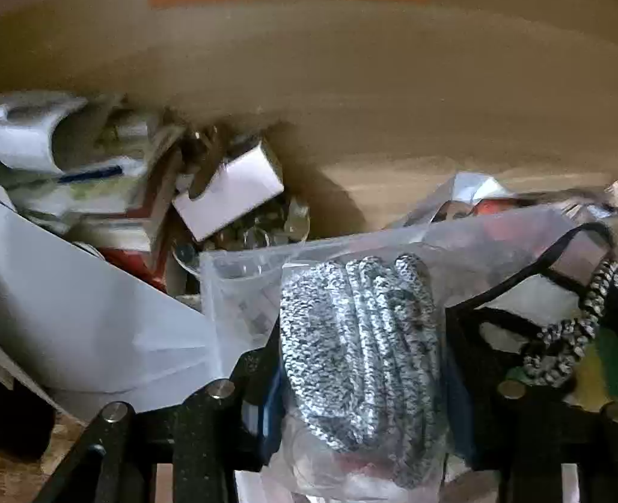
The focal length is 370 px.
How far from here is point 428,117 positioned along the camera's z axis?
0.287 m

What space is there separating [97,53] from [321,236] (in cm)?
26.4

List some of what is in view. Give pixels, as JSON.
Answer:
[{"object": "clear plastic bin", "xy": [248, 282]}]

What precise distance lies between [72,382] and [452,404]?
8.42 inches

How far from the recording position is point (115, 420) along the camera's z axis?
7.2 cm

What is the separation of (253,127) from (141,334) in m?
0.176

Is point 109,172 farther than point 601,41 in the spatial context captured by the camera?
No

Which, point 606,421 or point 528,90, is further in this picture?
point 528,90

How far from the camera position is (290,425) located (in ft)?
0.303

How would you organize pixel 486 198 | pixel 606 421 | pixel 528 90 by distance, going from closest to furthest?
pixel 606 421 < pixel 528 90 < pixel 486 198

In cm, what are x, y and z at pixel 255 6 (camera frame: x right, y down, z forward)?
(-4.4, -16.8, 21.6)

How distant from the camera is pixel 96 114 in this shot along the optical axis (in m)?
0.216

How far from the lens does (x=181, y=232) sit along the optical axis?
0.254m

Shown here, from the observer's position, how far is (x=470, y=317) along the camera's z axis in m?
0.196

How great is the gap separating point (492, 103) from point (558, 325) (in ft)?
0.740

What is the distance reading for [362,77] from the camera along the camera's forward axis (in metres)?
0.260

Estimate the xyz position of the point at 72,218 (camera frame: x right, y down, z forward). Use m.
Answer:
(-0.135, -0.015, 0.178)

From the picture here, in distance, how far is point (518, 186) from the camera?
0.345 metres
